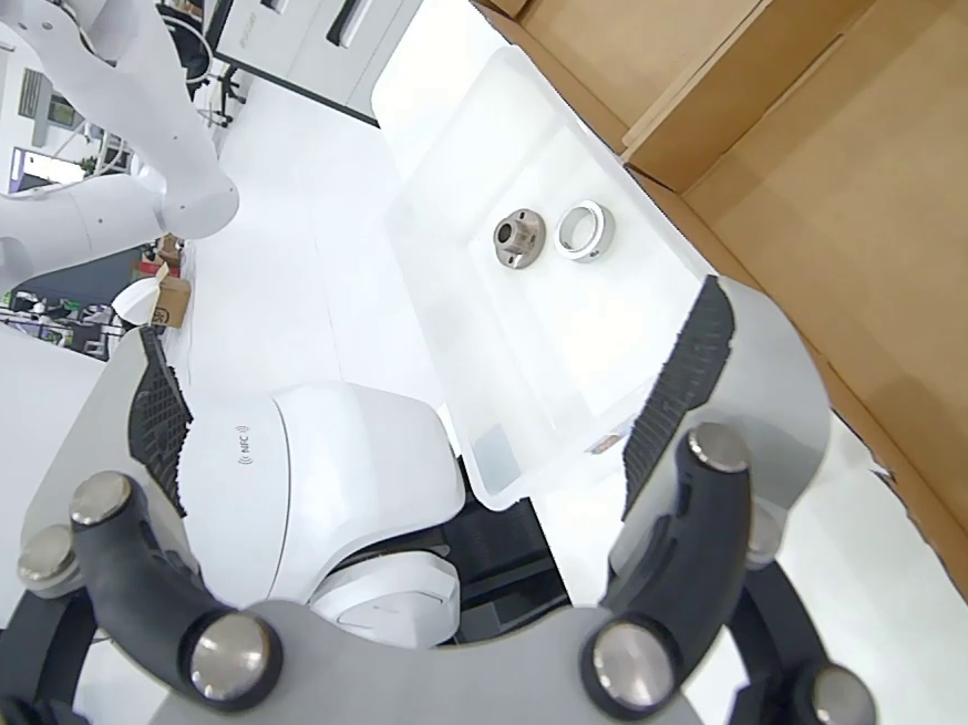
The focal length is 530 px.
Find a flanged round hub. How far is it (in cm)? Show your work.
Pixel: (519, 237)
Opposite edges: (519, 209), (519, 269)
Apparent span = 269 - 209 = 60 px
Real span ≈ 5.4 cm
Depth = focal length * real span / apparent span = 530 * 5.4 / 60 = 47.7 cm
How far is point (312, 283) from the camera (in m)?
2.784
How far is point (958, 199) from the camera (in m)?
0.246
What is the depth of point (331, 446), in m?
0.493
